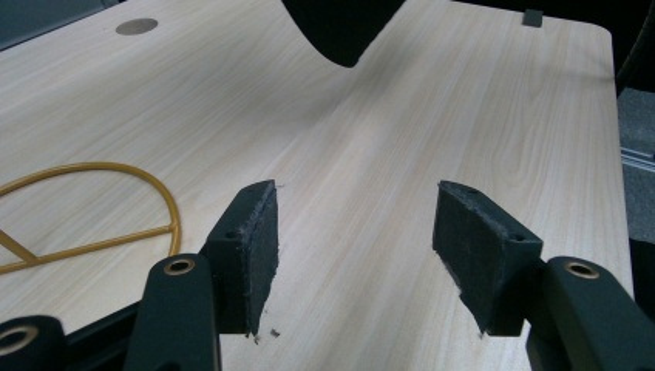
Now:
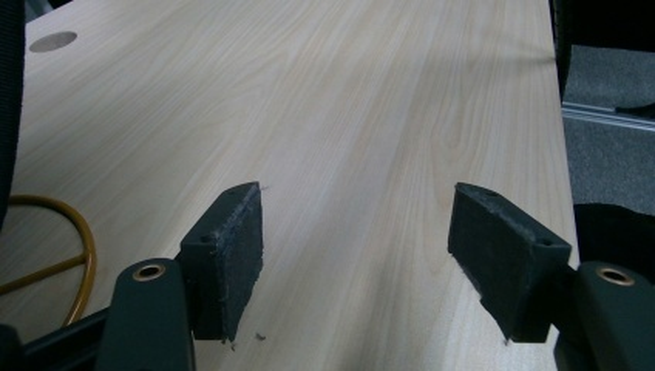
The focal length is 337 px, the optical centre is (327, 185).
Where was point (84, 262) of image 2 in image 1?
[171, 230]
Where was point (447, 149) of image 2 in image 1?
[507, 173]
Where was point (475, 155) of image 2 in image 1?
[534, 182]
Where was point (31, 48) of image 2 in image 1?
[117, 30]
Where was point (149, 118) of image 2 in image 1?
[226, 107]
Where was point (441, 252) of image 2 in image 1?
hidden
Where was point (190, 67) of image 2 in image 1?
[264, 65]
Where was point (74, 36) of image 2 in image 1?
[155, 23]
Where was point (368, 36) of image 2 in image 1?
[433, 56]
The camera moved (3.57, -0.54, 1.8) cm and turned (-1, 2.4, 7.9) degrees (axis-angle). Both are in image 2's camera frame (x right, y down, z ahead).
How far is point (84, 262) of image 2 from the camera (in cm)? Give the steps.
Match in image 1: (171, 230)
Lens distortion: small
Without the rotation = (171, 230) rotated by (1, -2.4, -7.9) degrees = (161, 247)
Disparity in x = 161 - 84 = 77 px
Pixels from centre = 161 - 327 = -166 px
Depth = (focal length * move right - pixels from centre * move ahead) / disparity = (337 * 3.57 - (-166) * 1.8) / 77 = (1203.09 - (-298.8)) / 77 = 1501.89 / 77 = 19.5 cm
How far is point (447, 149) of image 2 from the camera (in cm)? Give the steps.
Match in image 1: (507, 173)
Lens distortion: small
Without the rotation = (507, 173) rotated by (1, -2.4, -7.9) degrees = (486, 144)
Disparity in x = 486 - 447 = 39 px
Pixels from centre = 486 - 327 = 159 px
Depth = (focal length * move right - pixels from centre * move ahead) / disparity = (337 * 3.57 - 159 * 1.8) / 39 = (1203.09 - 286.2) / 39 = 916.89 / 39 = 23.5 cm
